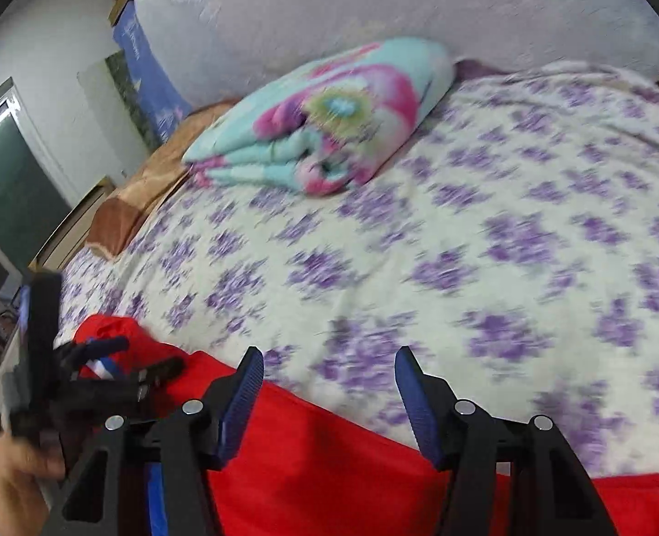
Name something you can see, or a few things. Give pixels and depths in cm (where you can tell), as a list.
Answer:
- grey wall (374, 15)
- red cloth (328, 473): 12.7 cm

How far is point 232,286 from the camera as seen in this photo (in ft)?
0.914

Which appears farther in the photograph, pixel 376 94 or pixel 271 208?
pixel 271 208

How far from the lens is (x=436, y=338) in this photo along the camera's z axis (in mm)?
181

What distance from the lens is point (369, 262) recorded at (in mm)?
245

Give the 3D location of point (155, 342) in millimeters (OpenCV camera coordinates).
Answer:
(-180, 74, 244)

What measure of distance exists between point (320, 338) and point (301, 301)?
0.036 metres

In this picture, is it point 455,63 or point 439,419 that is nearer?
point 439,419

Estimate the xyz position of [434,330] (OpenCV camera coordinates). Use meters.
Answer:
(0.074, 0.044, 0.186)

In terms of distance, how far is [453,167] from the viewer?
309mm

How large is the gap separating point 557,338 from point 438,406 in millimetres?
141

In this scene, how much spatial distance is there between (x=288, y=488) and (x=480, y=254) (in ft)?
0.726

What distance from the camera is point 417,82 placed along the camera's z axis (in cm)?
34.5

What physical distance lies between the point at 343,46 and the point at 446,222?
56.7 cm

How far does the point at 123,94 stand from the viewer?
101.5 cm

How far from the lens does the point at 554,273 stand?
17.3 centimetres

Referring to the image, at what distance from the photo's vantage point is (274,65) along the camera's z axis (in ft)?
2.094
